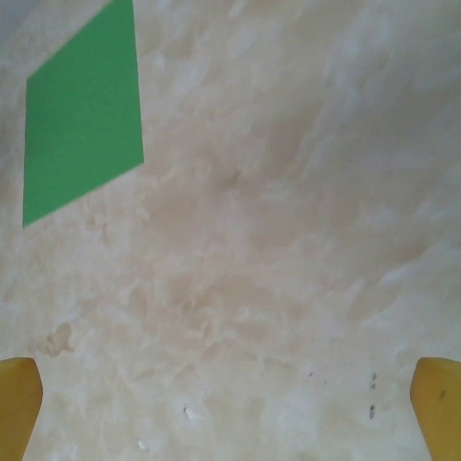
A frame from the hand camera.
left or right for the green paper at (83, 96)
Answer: Left.
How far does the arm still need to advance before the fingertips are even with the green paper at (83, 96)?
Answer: 33.4 centimetres.
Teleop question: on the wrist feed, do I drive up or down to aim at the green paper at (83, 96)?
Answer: Up.
